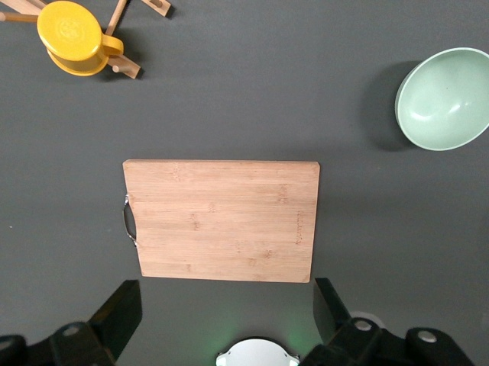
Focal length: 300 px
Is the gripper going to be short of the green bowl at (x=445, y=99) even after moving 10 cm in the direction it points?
yes
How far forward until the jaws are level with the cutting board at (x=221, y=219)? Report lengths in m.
roughly 0.36 m
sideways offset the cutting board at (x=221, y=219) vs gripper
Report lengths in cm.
3 cm left
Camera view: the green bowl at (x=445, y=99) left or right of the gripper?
right
